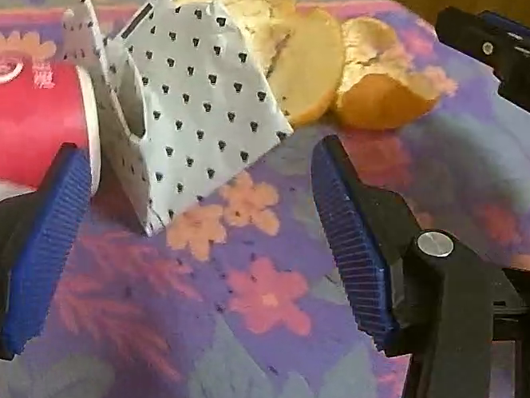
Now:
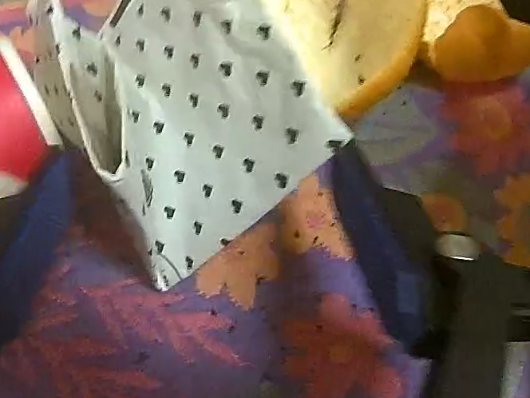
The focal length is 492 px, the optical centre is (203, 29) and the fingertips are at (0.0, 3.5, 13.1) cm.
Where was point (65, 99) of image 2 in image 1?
[101, 87]
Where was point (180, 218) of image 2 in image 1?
[167, 181]
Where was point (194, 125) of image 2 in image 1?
[183, 115]
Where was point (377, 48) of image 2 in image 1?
[300, 93]
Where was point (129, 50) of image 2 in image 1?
[139, 58]
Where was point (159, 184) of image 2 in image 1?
[153, 156]
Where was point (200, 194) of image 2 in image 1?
[184, 164]
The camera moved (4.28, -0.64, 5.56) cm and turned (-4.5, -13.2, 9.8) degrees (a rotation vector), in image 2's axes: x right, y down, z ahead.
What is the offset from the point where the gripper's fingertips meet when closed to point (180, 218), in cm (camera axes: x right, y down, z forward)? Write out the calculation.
In image 1: (167, 181)
Lens distortion: small
With the camera's turn undone = (167, 181) rotated by (4.5, 13.2, -9.8) degrees = (303, 136)
Disparity in x = 303 − 180 = 123 px
Pixels from centre = 303 − 203 = 100 px
Depth = (focal length × move right − pixels from centre × move ahead) / disparity = (492 × 4.28 − 100 × 5.56) / 123 = (2105.76 − 556) / 123 = 1549.76 / 123 = 12.6 cm
Right of the camera ≈ -0.6 cm
Down from the camera ≈ 5.1 cm
From the fingertips = (right, down, depth) − fingertips = (-0.6, 5.1, 12.6) − (0.0, 3.5, 13.1) = (-0.6, 1.6, -0.5) cm
Between the fingers? maybe
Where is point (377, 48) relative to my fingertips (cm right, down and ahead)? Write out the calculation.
In image 1: (300, 93)
Lens distortion: too large to triangulate
Depth by eye ≈ 14.3 cm
Right of the camera ≈ 5.3 cm
Down from the camera ≈ 0.6 cm
From the fingertips = (right, down, depth) − fingertips = (5.3, 0.6, 14.3) − (0.0, 3.5, 13.1) = (5.3, -2.9, 1.2) cm
Between the fingers? no
